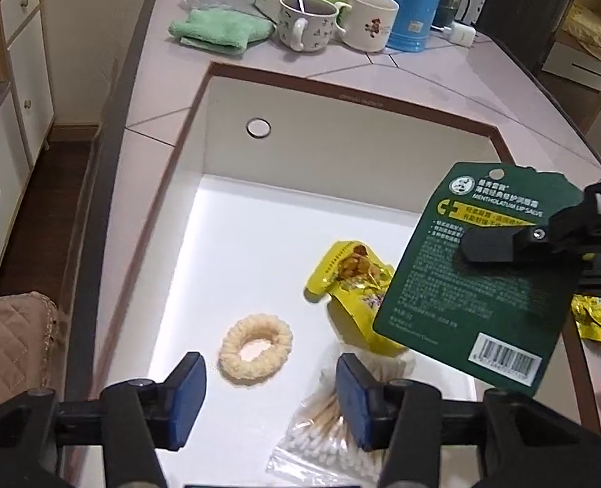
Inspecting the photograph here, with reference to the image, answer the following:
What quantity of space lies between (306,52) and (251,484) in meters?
0.571

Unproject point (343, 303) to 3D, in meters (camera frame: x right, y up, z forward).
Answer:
(0.031, -0.042, 0.325)

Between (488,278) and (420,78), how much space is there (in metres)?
0.538

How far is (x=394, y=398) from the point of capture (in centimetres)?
9.7

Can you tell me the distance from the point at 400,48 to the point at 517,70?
29.7 cm

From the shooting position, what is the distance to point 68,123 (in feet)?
4.594

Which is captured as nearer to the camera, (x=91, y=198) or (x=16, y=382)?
(x=91, y=198)

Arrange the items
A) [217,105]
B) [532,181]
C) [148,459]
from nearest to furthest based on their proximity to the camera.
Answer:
1. [148,459]
2. [532,181]
3. [217,105]

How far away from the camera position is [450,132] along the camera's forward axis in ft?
1.188

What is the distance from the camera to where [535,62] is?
1.144 m

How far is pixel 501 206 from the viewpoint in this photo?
20.8cm

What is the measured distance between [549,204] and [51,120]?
1.542m

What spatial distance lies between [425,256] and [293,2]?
537mm

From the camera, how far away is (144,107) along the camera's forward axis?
1.541 feet

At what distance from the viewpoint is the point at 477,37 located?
88.3 cm

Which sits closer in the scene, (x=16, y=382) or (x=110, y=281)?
(x=110, y=281)

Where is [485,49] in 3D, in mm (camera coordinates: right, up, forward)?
(389, 404, 839)

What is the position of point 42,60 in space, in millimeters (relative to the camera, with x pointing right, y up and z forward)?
(-779, 569, 1160)

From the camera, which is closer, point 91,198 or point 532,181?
point 532,181

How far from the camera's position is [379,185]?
41.1 centimetres

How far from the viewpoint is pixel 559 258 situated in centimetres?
17.9

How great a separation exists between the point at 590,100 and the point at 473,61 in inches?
120.10

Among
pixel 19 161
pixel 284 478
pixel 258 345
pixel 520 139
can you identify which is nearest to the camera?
pixel 284 478
